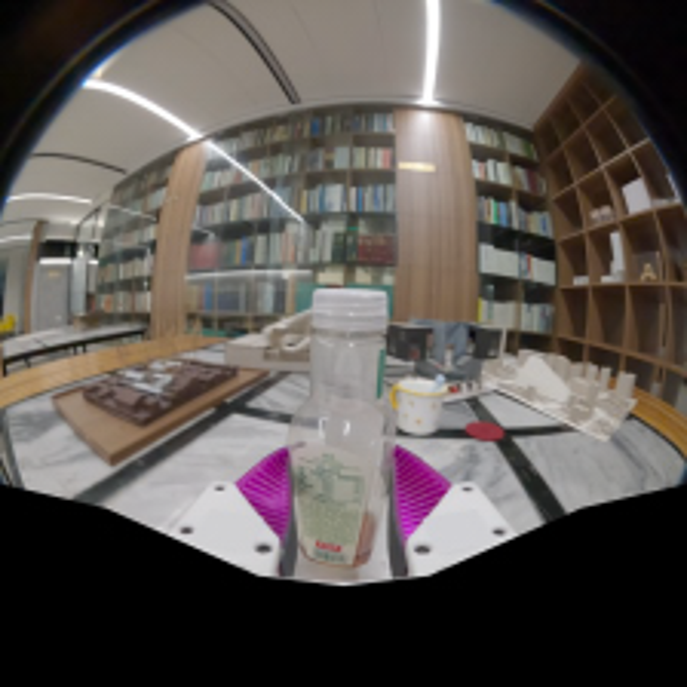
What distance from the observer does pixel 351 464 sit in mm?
118

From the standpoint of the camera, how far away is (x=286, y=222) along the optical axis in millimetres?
2383

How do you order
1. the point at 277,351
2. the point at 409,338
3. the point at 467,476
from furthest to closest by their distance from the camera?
the point at 277,351
the point at 409,338
the point at 467,476

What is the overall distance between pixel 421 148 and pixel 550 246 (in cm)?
180.6

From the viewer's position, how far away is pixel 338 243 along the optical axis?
2.329 meters

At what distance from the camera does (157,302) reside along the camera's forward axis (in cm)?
272.9

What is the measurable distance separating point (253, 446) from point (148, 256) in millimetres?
3661

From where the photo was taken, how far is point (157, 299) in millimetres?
2726

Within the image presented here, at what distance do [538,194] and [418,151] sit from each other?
134.3cm

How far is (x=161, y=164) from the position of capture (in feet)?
8.338

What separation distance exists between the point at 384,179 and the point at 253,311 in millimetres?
1855

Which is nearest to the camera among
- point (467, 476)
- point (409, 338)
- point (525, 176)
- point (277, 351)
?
point (467, 476)

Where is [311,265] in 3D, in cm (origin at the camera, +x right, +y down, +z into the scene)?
(-30.2, -71.5, 240.2)

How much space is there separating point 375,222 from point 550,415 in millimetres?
2180

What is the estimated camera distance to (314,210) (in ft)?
7.599

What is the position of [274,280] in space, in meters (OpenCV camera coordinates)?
(-0.668, -0.597, 2.479)

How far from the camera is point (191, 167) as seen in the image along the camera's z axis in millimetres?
2463

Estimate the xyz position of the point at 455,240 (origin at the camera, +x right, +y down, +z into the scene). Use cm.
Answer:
(99.0, -90.5, 211.8)

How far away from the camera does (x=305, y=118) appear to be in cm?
215.5

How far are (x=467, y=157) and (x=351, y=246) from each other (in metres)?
1.557

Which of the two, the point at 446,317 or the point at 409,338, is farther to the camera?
the point at 446,317

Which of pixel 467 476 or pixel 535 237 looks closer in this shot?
pixel 467 476

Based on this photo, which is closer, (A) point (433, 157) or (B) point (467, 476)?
(B) point (467, 476)
